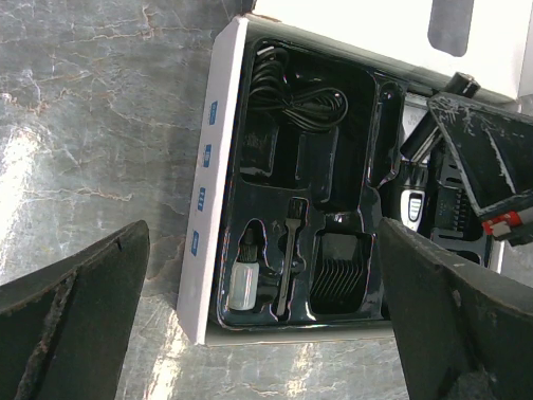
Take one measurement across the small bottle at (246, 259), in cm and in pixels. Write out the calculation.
Actual span: about 5.5 cm
Opposite edges: (240, 310), (250, 227)
Apparent span = sqrt((250 - 240)^2 + (310 - 227)^2) = 84 px
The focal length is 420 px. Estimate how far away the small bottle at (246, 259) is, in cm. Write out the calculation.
Distance = focal length * actual span / apparent span = 420 * 5.5 / 84 = 27.5 cm
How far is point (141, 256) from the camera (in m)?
0.140
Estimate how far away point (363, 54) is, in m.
0.298
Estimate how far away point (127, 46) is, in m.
0.284
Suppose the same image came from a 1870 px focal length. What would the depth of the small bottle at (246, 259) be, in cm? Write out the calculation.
Distance = focal length * actual span / apparent span = 1870 * 5.5 / 84 = 122.4 cm
